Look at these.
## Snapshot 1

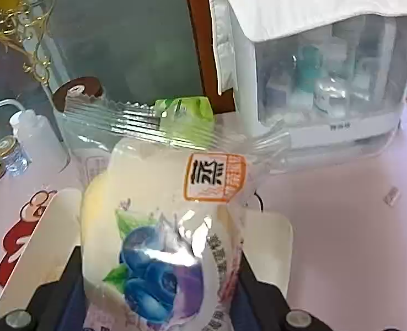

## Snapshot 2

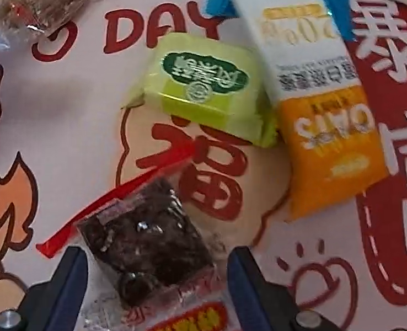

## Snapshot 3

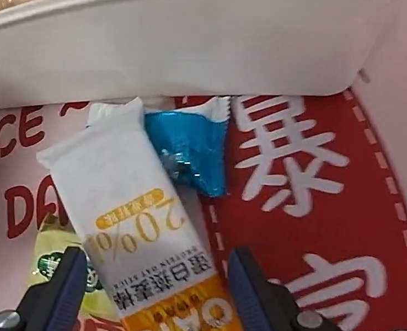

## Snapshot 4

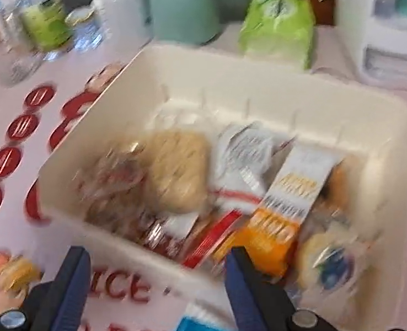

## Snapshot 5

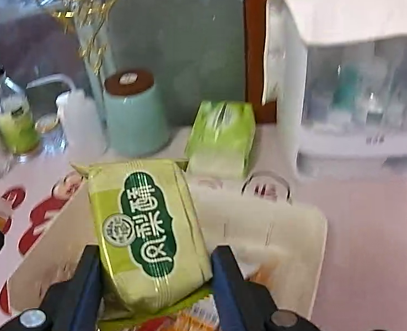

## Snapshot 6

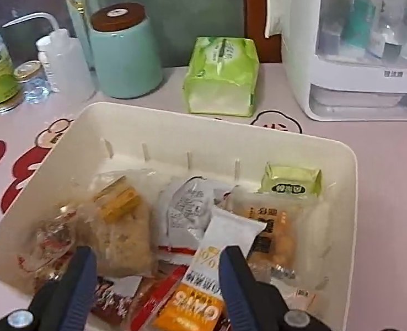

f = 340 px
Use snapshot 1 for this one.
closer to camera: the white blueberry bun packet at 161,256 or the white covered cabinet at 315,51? the white blueberry bun packet
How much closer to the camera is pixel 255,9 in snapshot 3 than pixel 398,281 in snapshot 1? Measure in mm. 275 mm
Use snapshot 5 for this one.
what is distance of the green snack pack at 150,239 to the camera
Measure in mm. ~110 mm
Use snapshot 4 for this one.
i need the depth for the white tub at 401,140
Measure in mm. ~307 mm
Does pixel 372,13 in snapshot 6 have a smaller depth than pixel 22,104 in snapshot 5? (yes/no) yes
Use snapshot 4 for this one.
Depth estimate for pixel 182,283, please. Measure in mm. ~248 mm
